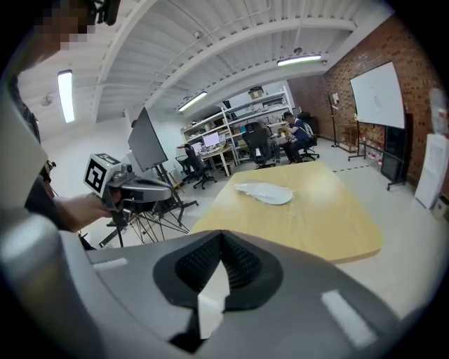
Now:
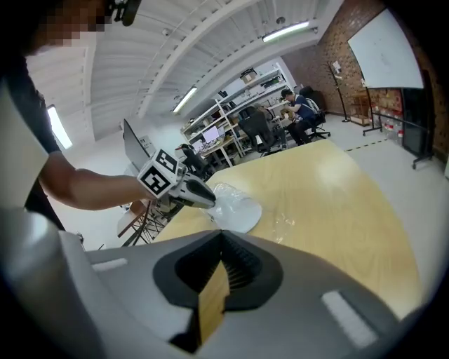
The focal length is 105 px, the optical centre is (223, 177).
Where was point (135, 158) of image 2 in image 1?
[137, 147]
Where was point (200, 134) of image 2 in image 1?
[200, 137]
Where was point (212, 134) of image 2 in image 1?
[213, 139]
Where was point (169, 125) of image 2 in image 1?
[170, 122]
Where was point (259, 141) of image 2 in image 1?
[258, 154]
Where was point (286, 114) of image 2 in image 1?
[283, 133]
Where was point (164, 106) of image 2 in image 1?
[170, 103]
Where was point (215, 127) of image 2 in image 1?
[216, 133]
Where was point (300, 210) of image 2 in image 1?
[310, 193]
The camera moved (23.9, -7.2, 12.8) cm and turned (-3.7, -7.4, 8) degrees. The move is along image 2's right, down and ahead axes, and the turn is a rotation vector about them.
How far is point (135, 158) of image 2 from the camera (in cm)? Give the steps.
Same point in image 1: (137, 147)
Lens distortion: too large to triangulate
Depth ≈ 141.0 cm
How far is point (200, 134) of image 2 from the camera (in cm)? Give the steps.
Same point in image 1: (200, 137)
Lens distortion: small
Corrected for the turn = (200, 137) rotated by (3.7, 7.4, -8) degrees = (208, 133)
Parallax in x = 208 - 200 = 8 px, too small to triangulate
Depth ≈ 399.2 cm
